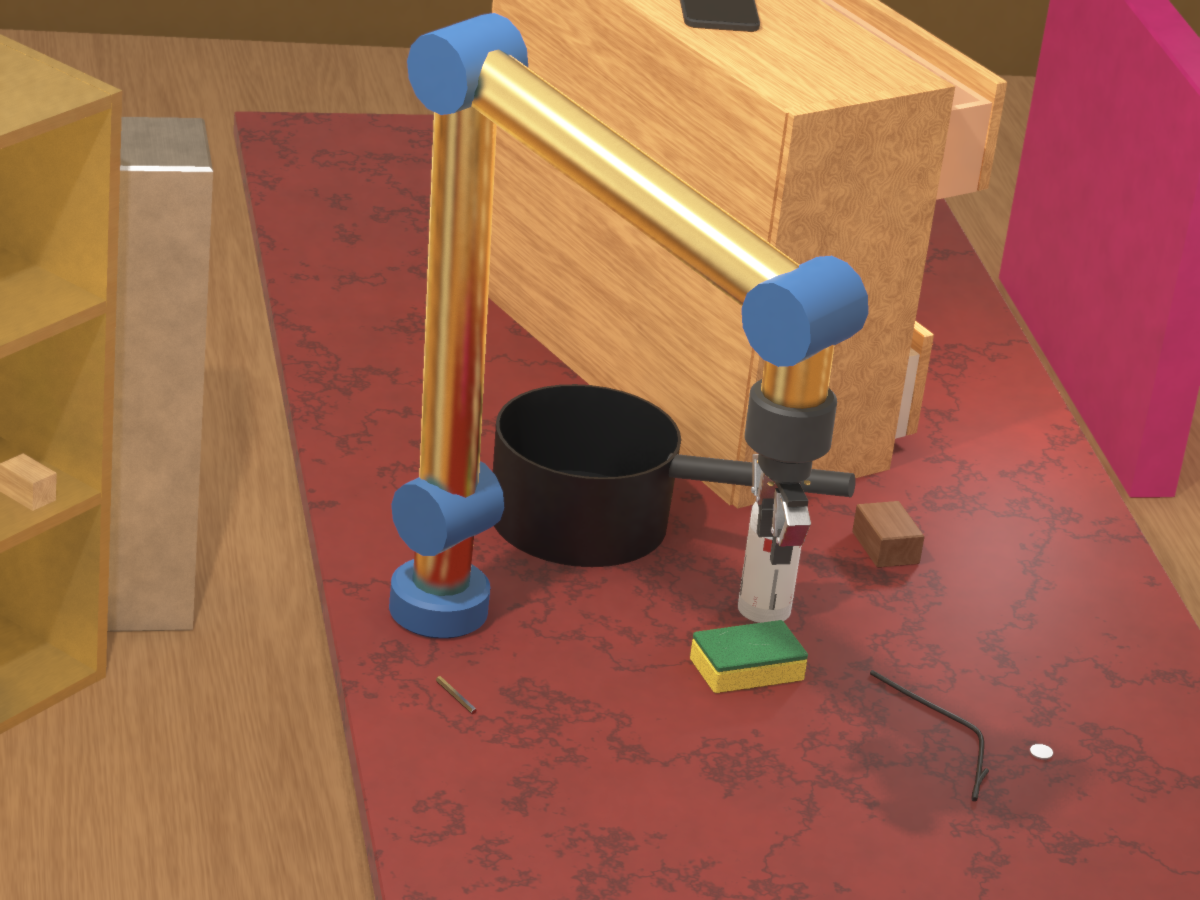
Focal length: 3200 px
Q: Quick check: how far is the coin @ (x=1041, y=751) from the pot @ (x=601, y=448)? Give it in m. Digits only.
A: 0.55
Q: Quick check: how far is the sponge @ (x=748, y=656) from the surface at (x=1107, y=43)? Give it in m. Digits only.
A: 2.08
Q: Quick check: how far is the surface at (x=323, y=673) from the surface at (x=427, y=575)? Give it in m. Digits only.
A: 1.21
Q: Quick check: how far is the surface at (x=545, y=312) from the surface at (x=460, y=623)? Give it in m. Digits only.
A: 0.55
Q: Quick check: how far is the surface at (x=549, y=458) from the surface at (x=893, y=555)? Give it in m. Digits only.
A: 0.34
